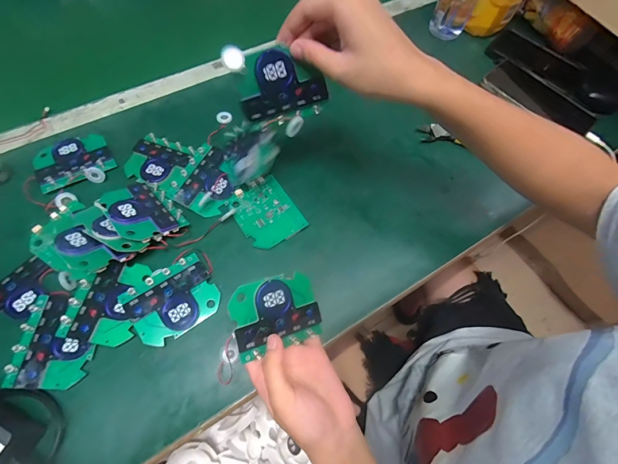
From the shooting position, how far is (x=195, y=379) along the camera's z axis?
1.007ft

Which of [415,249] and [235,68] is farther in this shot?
[415,249]

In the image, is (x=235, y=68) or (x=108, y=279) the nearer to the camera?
(x=235, y=68)

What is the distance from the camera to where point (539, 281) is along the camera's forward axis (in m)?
1.216

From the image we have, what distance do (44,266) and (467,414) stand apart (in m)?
0.444

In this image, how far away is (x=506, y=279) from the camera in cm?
121.4

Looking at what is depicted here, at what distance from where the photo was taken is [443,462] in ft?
0.901

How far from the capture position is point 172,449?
28.1 centimetres

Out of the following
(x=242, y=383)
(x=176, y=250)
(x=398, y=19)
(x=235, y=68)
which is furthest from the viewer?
(x=398, y=19)

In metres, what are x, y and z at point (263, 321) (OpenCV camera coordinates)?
(-0.041, 0.082, 0.294)

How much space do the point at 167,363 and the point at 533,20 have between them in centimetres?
74.9

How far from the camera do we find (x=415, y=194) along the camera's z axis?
1.355 ft

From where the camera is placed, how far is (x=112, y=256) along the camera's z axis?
32.3 centimetres

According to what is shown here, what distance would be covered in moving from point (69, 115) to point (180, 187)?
8.01 inches

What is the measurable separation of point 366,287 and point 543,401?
0.172 meters

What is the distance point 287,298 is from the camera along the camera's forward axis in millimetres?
305

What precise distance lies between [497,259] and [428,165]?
3.250ft

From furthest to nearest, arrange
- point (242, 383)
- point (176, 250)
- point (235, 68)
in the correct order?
point (176, 250) → point (242, 383) → point (235, 68)

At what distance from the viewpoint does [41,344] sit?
300mm

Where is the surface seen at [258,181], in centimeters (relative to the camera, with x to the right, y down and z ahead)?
(-6.2, -6.2, 39.2)

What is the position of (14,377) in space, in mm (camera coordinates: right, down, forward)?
(-262, 129, 287)

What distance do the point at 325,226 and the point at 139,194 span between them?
0.216m

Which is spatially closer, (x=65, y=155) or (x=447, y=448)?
(x=447, y=448)
